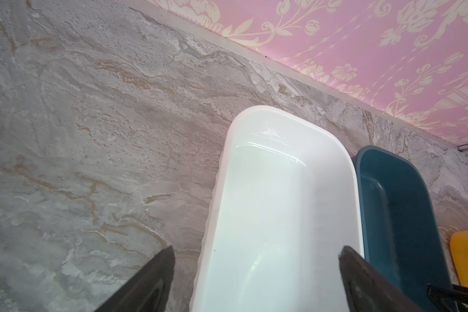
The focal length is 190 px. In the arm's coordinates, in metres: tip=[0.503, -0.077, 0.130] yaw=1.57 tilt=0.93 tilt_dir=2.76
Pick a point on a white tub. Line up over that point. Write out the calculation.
White tub: pixel (284, 218)
Spot straight below the gripper: (206, 244)
Error right in the picture ≈ 0.096 m
Error up in the picture ≈ 0.024 m
Picture right, in the arm's axes = (cos(yaw), sin(yaw)) = (cos(1.57), sin(1.57)) = (0.001, 1.000)
Picture up, in the arm's axes = (-sin(yaw), cos(yaw)) = (-1.000, 0.001)
Move = error right × picture right + error up × picture up = 0.096 × (0.001, 1.000) + 0.024 × (-1.000, 0.001) = (-0.024, 0.096) m
Target = tip + move = (0.503, -0.077) + (-0.024, 0.096) = (0.479, 0.019) m
Length of the move = √((-0.024)² + 0.096²) = 0.099 m
Lined up to begin with (within 0.02 m)? 0.099 ≥ 0.02, so no
